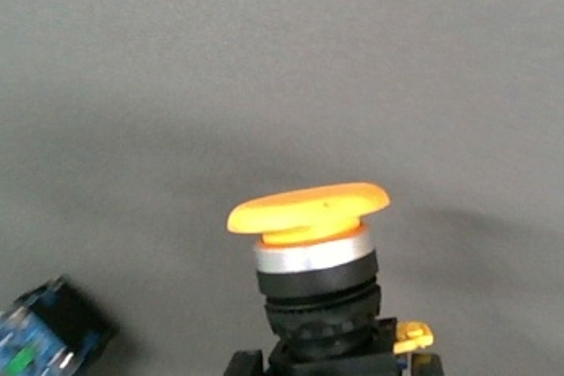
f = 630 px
the yellow-capped button located at column 315, row 214 actual length: 38 millimetres
the yellow-capped button located at column 315, row 214 breadth: 12 millimetres
